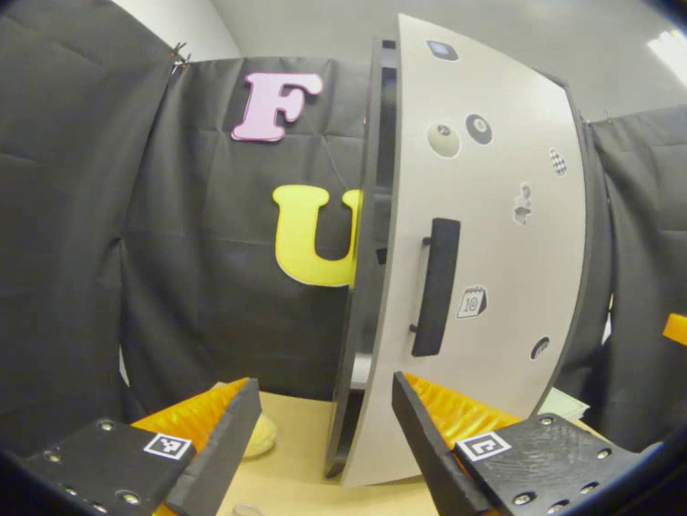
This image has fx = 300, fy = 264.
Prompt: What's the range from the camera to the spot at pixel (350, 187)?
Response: That's 87.1 cm.

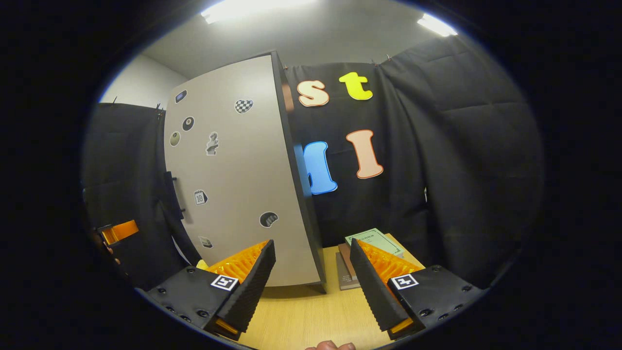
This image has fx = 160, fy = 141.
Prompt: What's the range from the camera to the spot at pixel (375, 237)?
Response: That's 60.6 cm.

